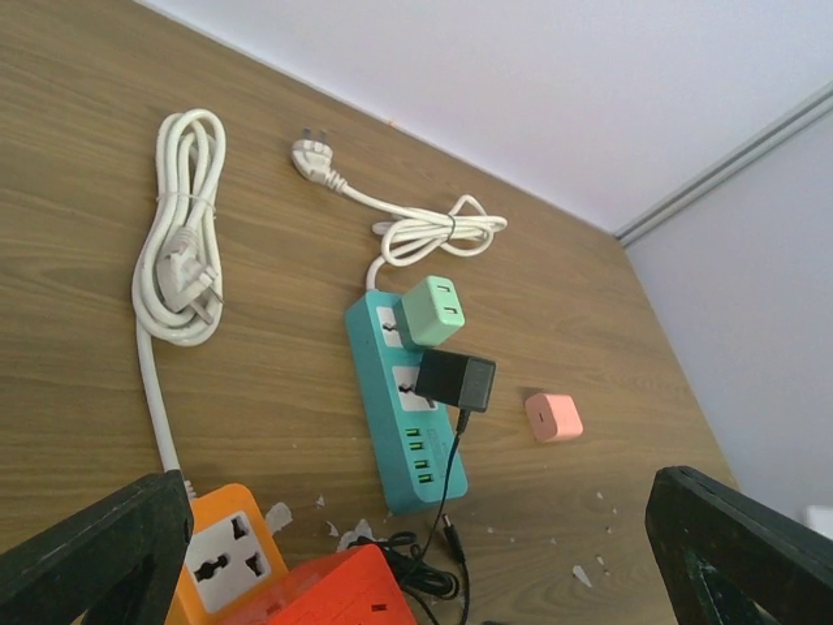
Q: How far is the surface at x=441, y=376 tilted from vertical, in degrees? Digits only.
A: 1
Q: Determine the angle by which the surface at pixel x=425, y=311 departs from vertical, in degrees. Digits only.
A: 1
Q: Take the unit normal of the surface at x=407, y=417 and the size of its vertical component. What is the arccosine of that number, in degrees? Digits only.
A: 3
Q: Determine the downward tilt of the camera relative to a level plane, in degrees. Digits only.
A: 38
